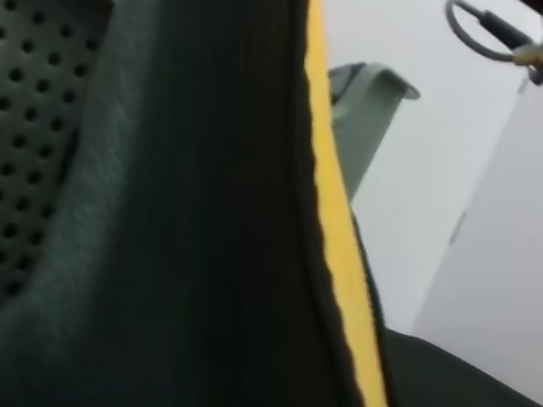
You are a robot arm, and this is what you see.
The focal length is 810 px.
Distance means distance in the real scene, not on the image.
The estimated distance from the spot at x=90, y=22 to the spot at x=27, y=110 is 37 millimeters.
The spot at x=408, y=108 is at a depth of 856 millimeters.
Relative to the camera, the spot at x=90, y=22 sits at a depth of 278 millimeters.
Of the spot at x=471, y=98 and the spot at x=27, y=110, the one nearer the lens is the spot at x=27, y=110.
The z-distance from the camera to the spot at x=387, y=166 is 865 millimeters.
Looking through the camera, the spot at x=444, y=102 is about 893 millimeters away.
